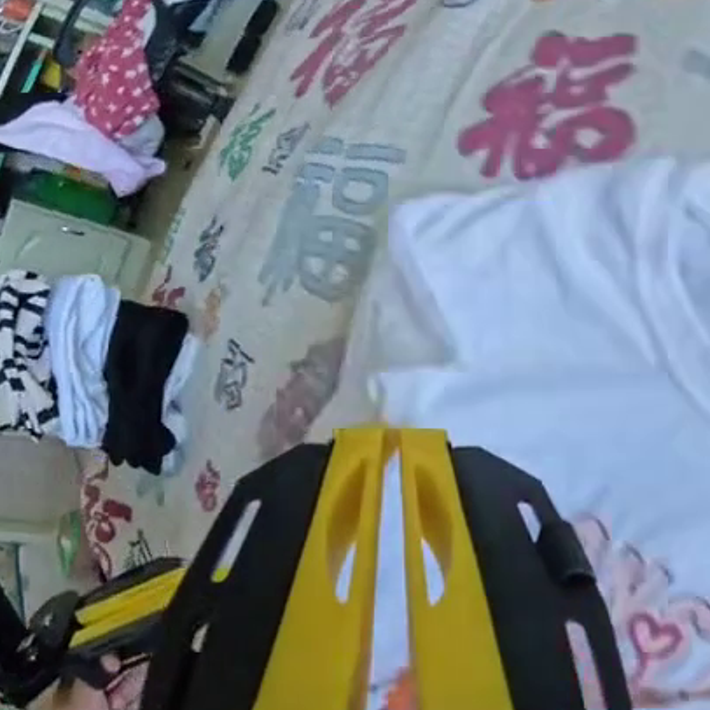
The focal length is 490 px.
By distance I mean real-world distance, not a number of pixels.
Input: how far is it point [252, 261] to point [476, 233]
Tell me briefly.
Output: roughly 271 mm
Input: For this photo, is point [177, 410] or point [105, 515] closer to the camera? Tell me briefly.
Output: Closer: point [177, 410]
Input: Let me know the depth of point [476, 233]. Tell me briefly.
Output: Around 308 mm.
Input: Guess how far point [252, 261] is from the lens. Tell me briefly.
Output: About 508 mm from the camera.
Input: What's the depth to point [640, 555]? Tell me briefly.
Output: Depth: 191 mm.
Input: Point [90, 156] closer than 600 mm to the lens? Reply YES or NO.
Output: NO
